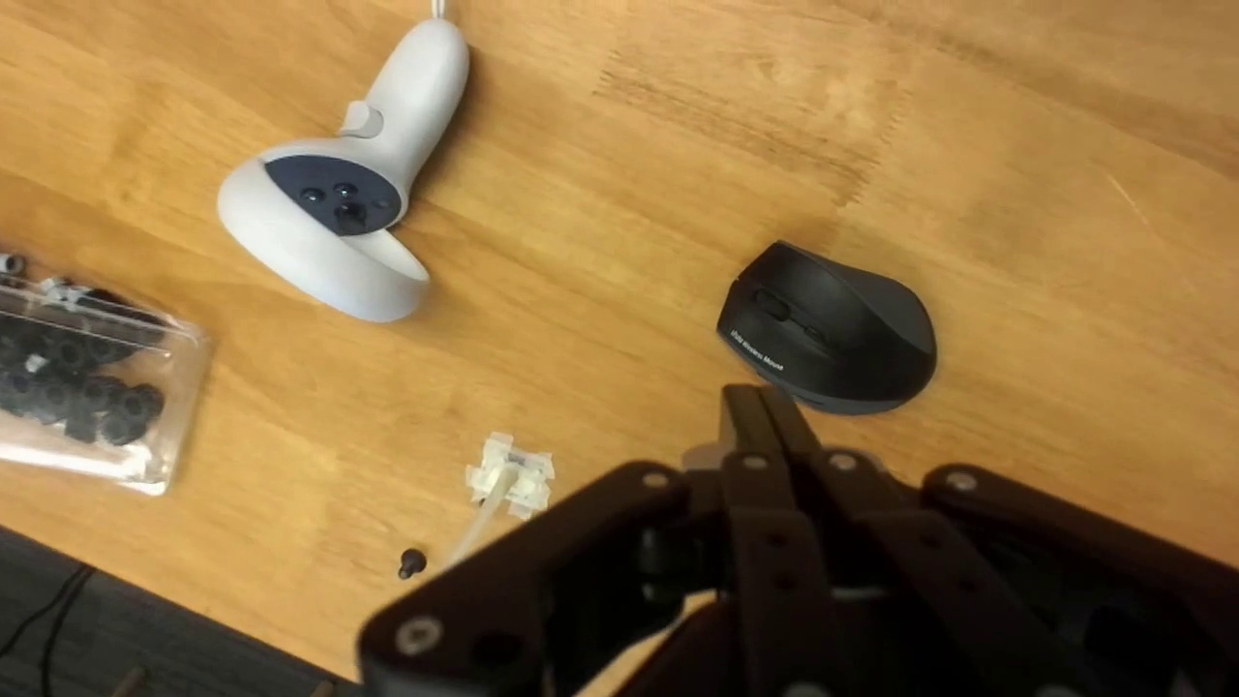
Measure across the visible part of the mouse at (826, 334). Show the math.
Physical size: about 10.2 cm
Opposite edges: (726, 299), (934, 372)
Size in the image = sqrt((934 - 726)^2 + (372 - 299)^2) = 220 px
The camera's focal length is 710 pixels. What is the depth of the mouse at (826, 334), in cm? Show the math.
Depth = focal length * physical size / size in the image = 710 * 10.2 / 220 = 32.9 cm
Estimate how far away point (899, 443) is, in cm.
36.3
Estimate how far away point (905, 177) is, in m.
0.330
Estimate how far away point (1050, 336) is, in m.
0.340
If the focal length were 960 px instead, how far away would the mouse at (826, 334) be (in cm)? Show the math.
Depth = focal length * physical size / size in the image = 960 * 10.2 / 220 = 44.5 cm
